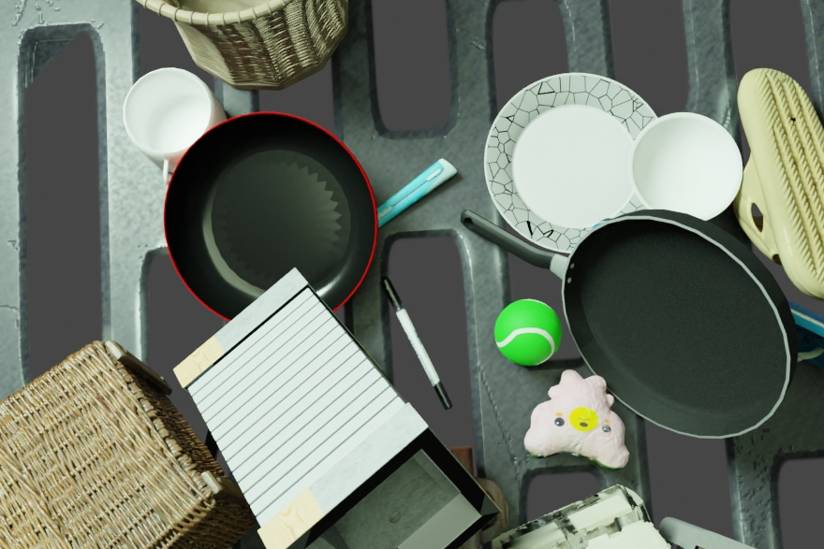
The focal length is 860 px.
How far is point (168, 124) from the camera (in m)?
0.836
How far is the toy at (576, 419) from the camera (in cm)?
84.1
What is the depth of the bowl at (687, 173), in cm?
85.0
